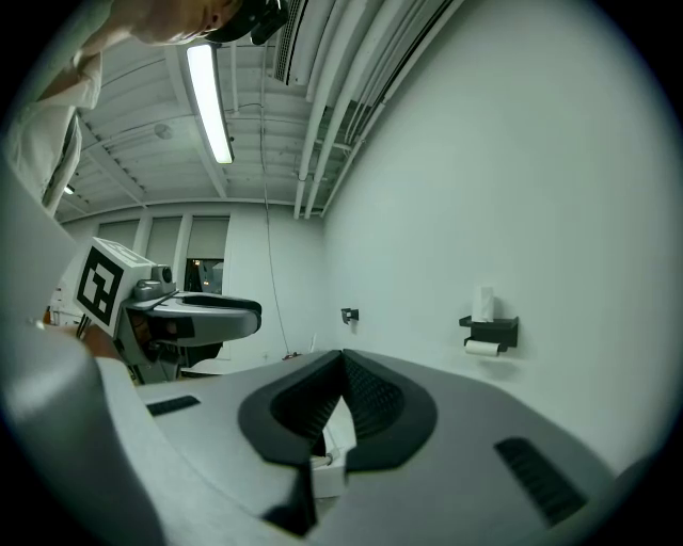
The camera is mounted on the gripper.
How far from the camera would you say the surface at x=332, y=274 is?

209.1 cm or so.

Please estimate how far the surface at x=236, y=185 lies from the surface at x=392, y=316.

261.1 cm or so.

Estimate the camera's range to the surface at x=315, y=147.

I'd estimate 156.8 cm.

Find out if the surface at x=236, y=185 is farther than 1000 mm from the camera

yes

